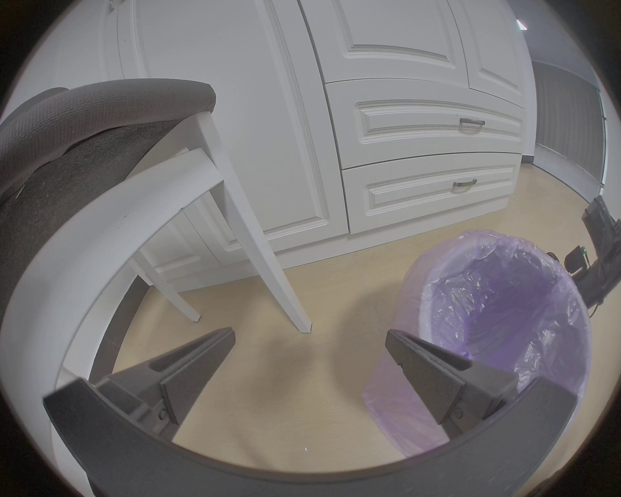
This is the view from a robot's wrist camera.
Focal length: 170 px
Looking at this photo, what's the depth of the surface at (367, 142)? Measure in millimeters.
Roughly 317 mm from the viewpoint.
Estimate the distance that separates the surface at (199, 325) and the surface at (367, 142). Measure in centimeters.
The distance is about 68.0 cm.
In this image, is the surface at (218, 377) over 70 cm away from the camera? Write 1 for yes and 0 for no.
0
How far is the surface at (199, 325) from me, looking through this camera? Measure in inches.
About 17.3 in.
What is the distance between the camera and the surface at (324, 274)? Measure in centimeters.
The depth is 49.1 cm.
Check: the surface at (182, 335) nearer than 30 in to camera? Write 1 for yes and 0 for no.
1
